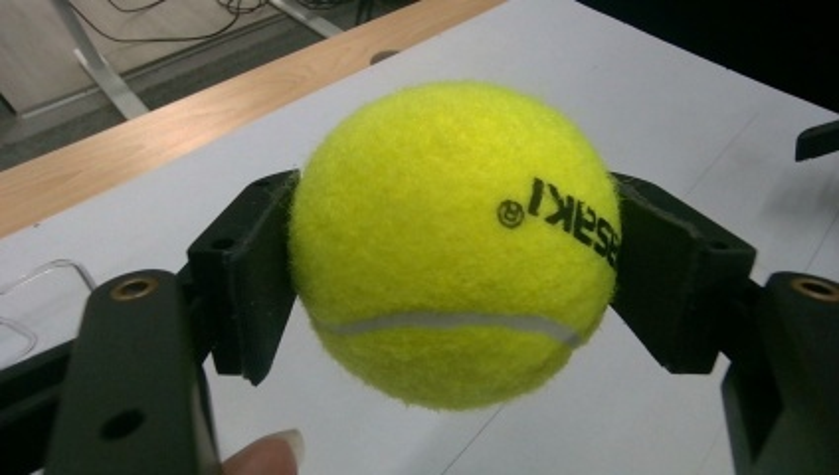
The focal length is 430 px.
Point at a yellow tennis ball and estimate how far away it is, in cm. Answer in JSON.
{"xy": [456, 236], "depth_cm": 7.5}
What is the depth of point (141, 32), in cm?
178.7
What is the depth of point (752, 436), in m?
0.067
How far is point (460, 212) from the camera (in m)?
0.075
